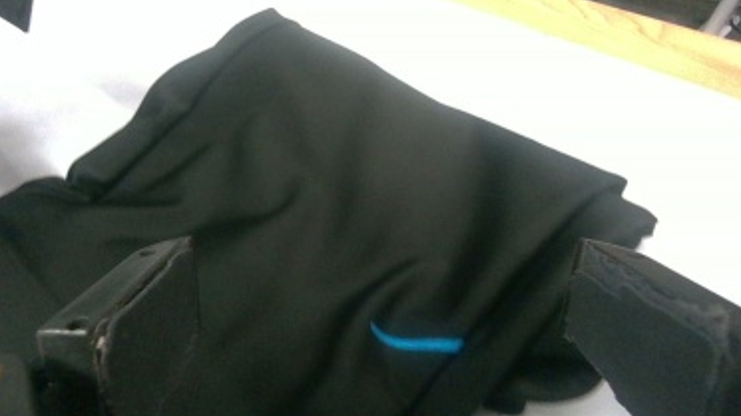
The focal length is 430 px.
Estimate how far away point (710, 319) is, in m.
0.063
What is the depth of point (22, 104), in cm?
26.1
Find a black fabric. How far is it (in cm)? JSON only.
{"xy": [381, 217], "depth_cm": 17.2}
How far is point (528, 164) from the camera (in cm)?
17.5
